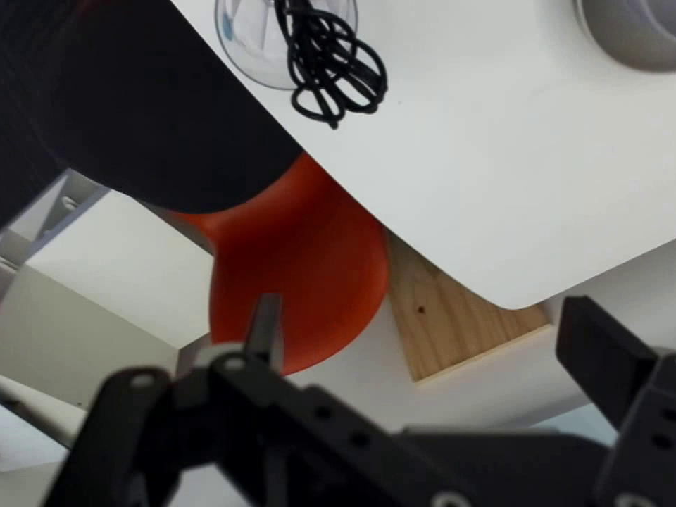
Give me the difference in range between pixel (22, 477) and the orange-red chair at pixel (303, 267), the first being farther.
330mm
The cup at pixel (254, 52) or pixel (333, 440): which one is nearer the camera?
Pixel (333, 440)
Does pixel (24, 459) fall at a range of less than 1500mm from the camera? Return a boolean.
True
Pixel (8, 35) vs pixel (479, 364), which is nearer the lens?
Pixel (479, 364)
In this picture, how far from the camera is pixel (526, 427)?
783mm
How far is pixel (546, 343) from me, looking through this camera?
835mm
